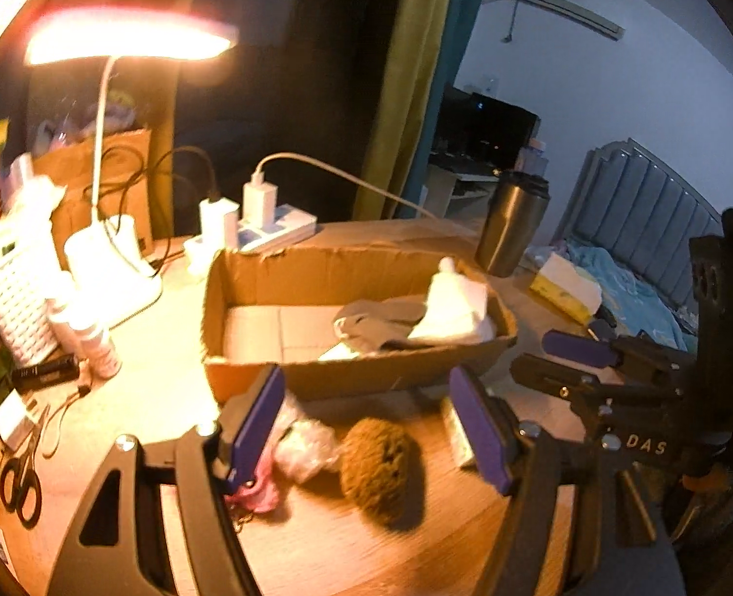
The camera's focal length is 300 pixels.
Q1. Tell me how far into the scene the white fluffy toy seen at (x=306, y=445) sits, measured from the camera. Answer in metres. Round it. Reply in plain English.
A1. From the viewpoint of this photo, the white fluffy toy seen at (x=306, y=445) is 0.16 metres away.

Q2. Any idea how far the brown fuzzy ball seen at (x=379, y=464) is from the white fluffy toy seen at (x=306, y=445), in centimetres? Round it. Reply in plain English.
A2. The estimated distance from the white fluffy toy seen at (x=306, y=445) to the brown fuzzy ball seen at (x=379, y=464) is 5 centimetres.

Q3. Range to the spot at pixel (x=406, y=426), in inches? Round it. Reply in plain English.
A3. Relative to the camera, the spot at pixel (x=406, y=426) sits at a depth of 9 inches.

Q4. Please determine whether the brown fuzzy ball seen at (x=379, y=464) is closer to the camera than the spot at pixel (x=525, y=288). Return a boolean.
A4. true

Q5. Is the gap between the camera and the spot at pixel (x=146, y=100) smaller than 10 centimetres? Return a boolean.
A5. false

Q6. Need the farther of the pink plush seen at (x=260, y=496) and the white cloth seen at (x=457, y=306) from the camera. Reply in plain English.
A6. For the pink plush seen at (x=260, y=496) versus the white cloth seen at (x=457, y=306), the deeper object is the white cloth.

